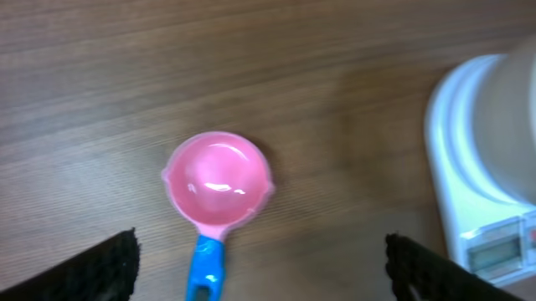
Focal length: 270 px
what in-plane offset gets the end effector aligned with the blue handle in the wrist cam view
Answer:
left: 0.046 m, down: 0.102 m
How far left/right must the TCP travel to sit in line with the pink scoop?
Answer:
left: 0.042 m
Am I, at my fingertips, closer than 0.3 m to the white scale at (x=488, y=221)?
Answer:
yes
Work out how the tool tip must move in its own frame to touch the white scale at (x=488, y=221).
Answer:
right: 0.206 m, down: 0.096 m, forward: 0.126 m
